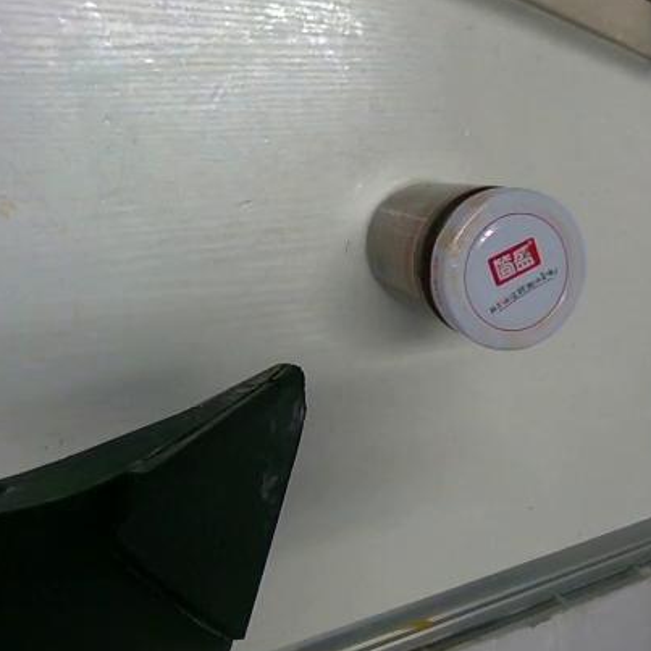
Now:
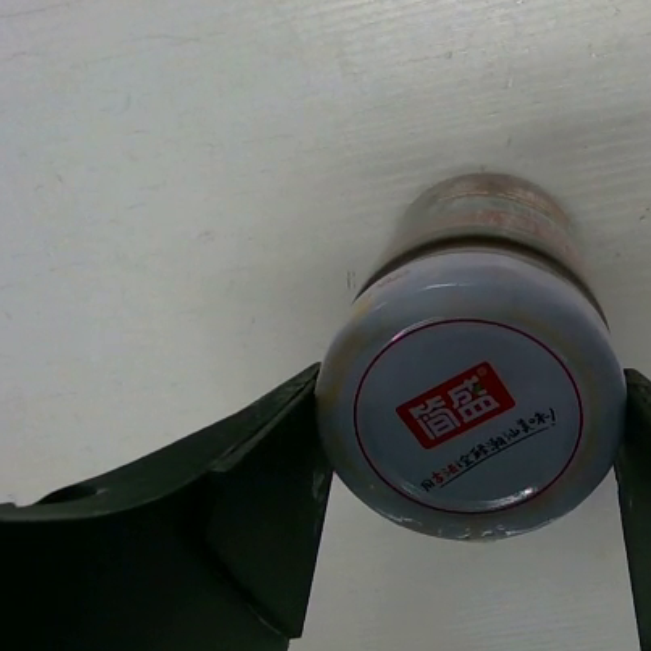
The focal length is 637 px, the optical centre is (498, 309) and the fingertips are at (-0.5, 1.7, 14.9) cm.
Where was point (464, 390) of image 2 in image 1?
[520, 252]
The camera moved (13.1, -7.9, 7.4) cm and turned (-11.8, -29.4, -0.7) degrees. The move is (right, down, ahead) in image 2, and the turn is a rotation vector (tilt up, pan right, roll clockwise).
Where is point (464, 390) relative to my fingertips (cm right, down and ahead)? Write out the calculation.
Match in image 1: (520, 252)
Lens distortion: small
With the camera's turn undone = (520, 252) rotated by (11.8, 29.4, 0.7) degrees = (900, 92)
Parallax in x = 900 - 464 = 436 px
Pixels from centre = 900 - 498 = 402 px
Depth = (focal length × move right - pixels from centre × move ahead) / parallax = (637 × 13.1 - 402 × 7.4) / 436 = (8344.7 - 2974.8) / 436 = 5369.9 / 436 = 12.3 cm
Right of the camera = (x - centre x) × depth / focal length = (464 - 498) × 12.3 / 637 = -0.7 cm
Down from the camera = (y - centre y) × depth / focal length = (390 - 309) × 12.3 / 637 = 1.6 cm
Offset = (right, down, depth) - fingertips = (-0.7, 1.6, 12.3) - (-0.5, 1.7, 14.9) = (-0.2, -0.1, -2.6) cm
Would the fingertips close on that exact spot? no
